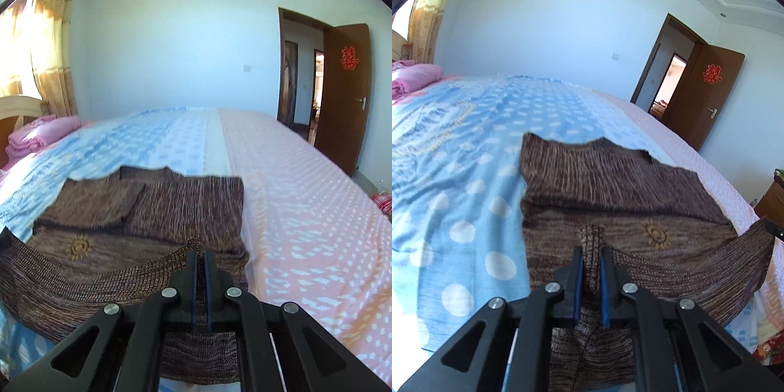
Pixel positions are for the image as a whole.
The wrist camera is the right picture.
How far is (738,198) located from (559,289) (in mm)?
731

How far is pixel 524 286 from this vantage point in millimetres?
140

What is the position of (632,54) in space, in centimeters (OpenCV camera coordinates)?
(55.1, -181.8, 180.5)

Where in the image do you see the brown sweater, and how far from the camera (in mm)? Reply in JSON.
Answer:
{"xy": [615, 193], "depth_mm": 269}

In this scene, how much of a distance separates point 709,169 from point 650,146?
1.028 feet

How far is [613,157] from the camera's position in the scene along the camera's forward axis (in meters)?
0.351

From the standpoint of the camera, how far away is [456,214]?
0.552 ft

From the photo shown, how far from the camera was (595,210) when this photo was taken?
233mm

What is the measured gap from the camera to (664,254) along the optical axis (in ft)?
0.690

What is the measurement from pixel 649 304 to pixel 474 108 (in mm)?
558

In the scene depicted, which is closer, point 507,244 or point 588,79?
point 507,244

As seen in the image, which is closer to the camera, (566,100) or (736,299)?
(736,299)

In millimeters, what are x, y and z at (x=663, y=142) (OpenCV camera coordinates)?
(284, -205, 640)

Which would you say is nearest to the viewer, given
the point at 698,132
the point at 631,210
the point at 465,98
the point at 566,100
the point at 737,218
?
the point at 631,210

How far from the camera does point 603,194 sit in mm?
258

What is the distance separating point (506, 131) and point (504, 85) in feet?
1.791

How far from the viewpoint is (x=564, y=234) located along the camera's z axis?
7.57 inches

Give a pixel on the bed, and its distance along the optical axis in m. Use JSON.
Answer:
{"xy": [446, 187], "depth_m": 0.187}

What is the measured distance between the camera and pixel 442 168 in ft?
0.683
